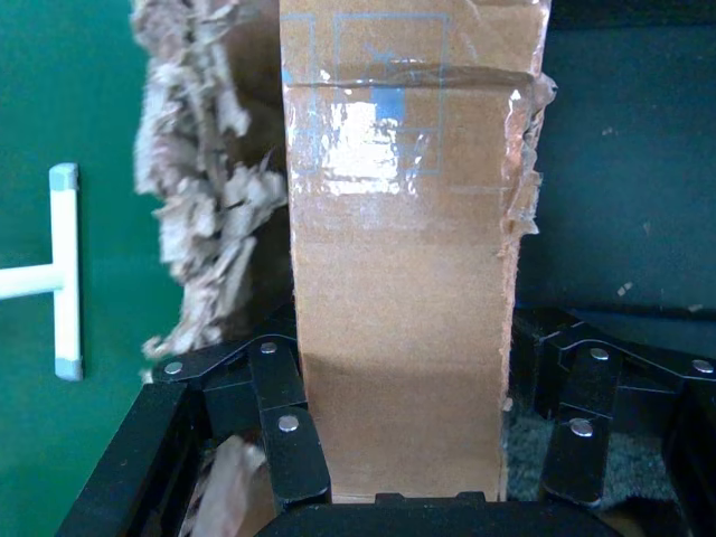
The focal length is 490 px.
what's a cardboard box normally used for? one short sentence It's used for packing, storing or shipping things.
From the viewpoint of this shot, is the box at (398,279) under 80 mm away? no
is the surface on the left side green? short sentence Yes, the surface on the left is green.
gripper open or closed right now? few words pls Open
